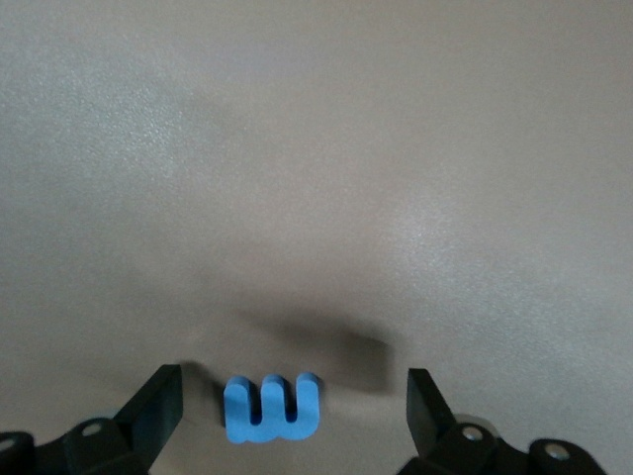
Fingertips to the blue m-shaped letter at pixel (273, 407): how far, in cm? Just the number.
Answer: 1.8
